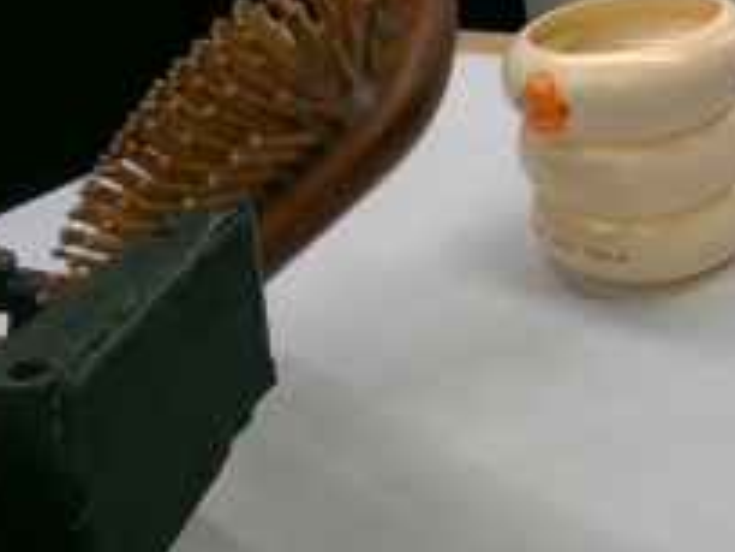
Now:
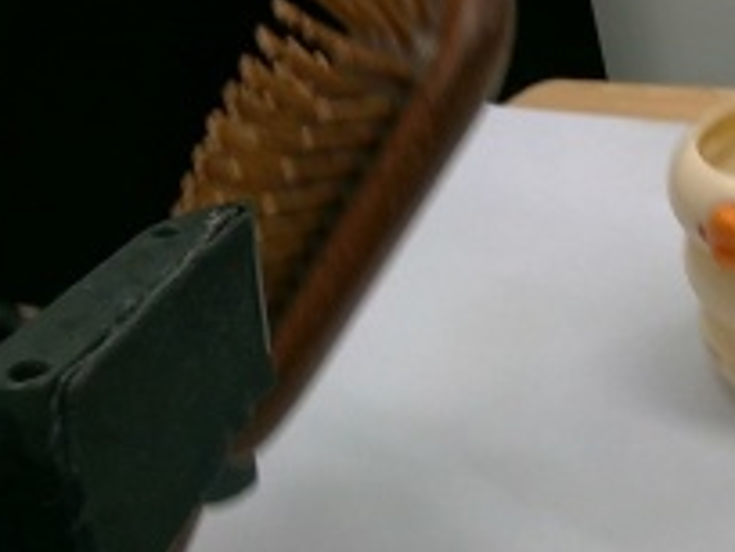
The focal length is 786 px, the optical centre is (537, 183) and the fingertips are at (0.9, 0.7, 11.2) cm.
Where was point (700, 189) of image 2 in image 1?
[521, 65]
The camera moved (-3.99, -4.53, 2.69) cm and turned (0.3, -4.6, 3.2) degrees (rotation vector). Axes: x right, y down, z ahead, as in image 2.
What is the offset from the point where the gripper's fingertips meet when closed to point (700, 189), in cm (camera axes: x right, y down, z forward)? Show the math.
Same point in image 1: (521, 65)
Lens distortion: small
Without the rotation = (521, 65) rotated by (-0.3, 4.6, -3.2) degrees = (578, 68)
Parallax in x = 578 - 700 = -122 px
Pixels from centre = 578 - 537 = 41 px
Depth = (focal length · move right - pixels from centre · move ahead) / parallax = (786 · (-3.99) - 41 · 2.69) / (-122) = (-3136.14 - 110.29) / (-122) = -3246.43 / (-122) = 26.6 cm
Right of the camera = (x - centre x) · depth / focal length = (700 - 537) · 26.6 / 786 = 5.5 cm
Down from the camera = (y - centre y) · depth / focal length = (189 - 183) · 26.6 / 786 = 0.2 cm
Offset = (right, down, depth) - fingertips = (5.5, 0.2, 26.6) - (0.9, 0.7, 11.2) = (4.6, -0.5, 15.4) cm
Is that point where the fingertips would close? no
